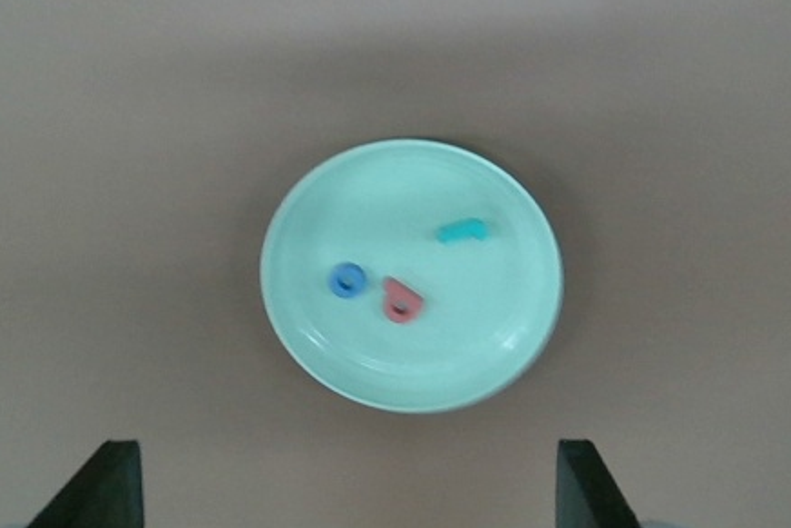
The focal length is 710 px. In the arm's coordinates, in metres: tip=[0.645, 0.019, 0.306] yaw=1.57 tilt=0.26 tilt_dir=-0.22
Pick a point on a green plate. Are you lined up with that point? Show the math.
Green plate: pixel (419, 213)
Going straight down, the gripper lands at: (406, 120)
Gap right in the picture ~ 0.008 m
Gap up in the picture ~ -0.062 m
Picture right, in the arm's axes = (cos(yaw), sin(yaw)) = (cos(1.57), sin(1.57)) = (0.001, 1.000)
Picture up, in the arm's axes = (-sin(yaw), cos(yaw)) = (-1.000, 0.001)
Move = gap right * picture right + gap up * picture up = 0.008 * (0.001, 1.000) + (-0.062) * (-1.000, 0.001) = (0.062, 0.008) m
New position = tip + move = (0.645, 0.019) + (0.062, 0.008) = (0.707, 0.027) m
Distance to move = sqrt(0.062**2 + 0.008**2) = 0.063 m
Lined up (within 0.02 m)? 0.063 >= 0.02, so no
